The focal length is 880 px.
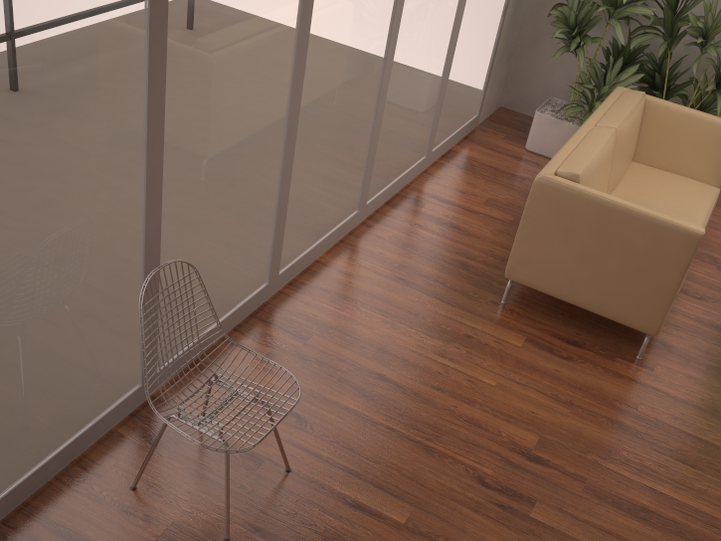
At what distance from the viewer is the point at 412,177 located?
602 centimetres

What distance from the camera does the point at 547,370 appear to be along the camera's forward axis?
14.7ft

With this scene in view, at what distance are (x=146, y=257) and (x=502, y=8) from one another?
402 centimetres

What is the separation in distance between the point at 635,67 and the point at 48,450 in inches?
189

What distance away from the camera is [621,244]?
14.7 feet

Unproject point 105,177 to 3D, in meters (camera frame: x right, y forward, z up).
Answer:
(-0.86, 2.98, 0.31)

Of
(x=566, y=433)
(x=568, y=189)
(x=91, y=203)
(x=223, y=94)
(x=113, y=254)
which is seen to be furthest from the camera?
(x=568, y=189)

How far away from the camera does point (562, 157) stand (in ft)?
15.6

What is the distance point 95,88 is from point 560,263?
2.72 m

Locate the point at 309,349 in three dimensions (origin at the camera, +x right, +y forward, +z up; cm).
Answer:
(-25, 431, -39)

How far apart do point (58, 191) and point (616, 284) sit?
292 centimetres

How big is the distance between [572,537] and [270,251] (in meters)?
1.97

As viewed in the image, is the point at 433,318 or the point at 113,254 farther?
the point at 433,318

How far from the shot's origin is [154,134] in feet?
10.3

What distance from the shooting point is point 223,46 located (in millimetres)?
3346

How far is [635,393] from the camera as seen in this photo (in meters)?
4.44

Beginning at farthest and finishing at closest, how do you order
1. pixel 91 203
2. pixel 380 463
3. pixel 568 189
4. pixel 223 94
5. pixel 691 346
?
pixel 691 346, pixel 568 189, pixel 380 463, pixel 223 94, pixel 91 203

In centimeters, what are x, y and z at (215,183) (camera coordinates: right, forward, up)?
(-60, 367, 36)

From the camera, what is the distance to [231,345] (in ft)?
13.9

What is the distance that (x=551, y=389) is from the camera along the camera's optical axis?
4359mm

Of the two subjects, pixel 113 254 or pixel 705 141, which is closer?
pixel 113 254

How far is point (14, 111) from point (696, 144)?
4.55 m

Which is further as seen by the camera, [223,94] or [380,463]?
[380,463]
